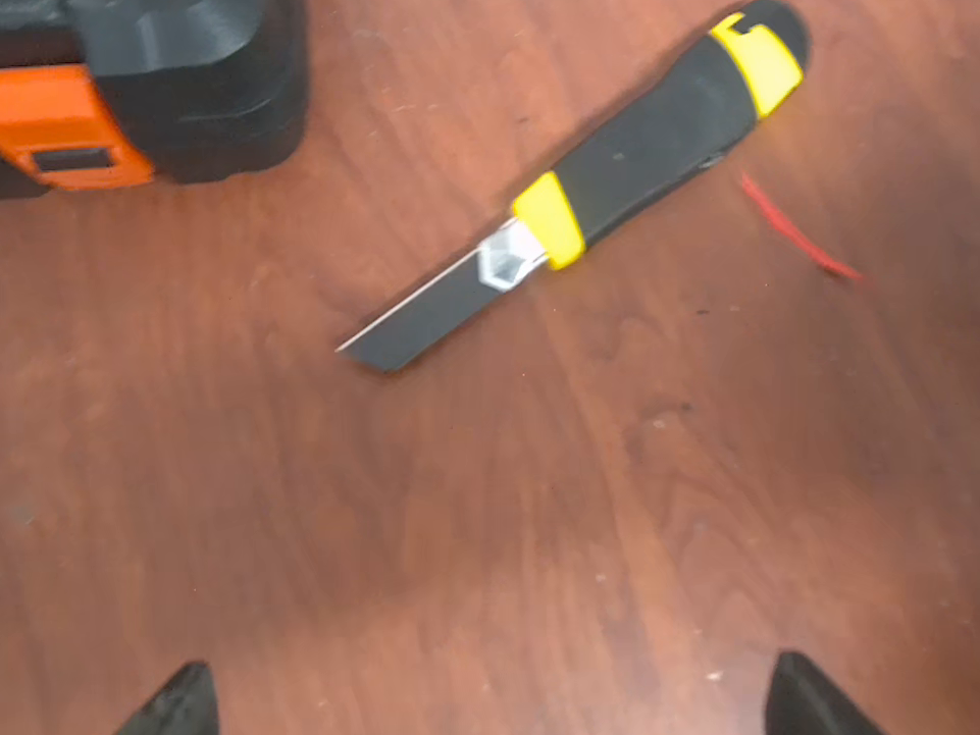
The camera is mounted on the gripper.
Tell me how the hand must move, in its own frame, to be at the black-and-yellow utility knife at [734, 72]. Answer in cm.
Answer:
8.9 cm to the right; 3.9 cm up; 20.6 cm forward
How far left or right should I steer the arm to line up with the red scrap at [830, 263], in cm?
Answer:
12.3 cm to the right
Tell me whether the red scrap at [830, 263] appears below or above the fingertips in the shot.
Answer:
Above
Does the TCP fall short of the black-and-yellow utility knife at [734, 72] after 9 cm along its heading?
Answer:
Yes
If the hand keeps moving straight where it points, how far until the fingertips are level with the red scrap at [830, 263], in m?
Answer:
About 0.170 m
